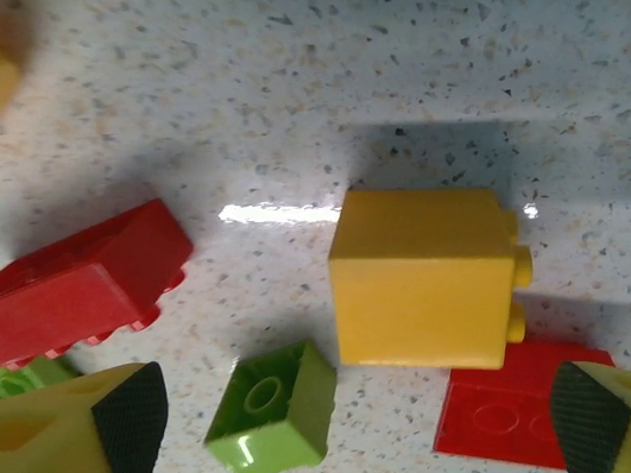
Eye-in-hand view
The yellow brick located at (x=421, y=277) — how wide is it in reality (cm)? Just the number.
4.3

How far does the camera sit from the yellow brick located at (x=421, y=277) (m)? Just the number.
0.097

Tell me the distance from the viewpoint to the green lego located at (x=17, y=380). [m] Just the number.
0.161

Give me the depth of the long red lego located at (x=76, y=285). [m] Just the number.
0.110

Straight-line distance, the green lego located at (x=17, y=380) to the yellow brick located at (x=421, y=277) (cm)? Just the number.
15.3

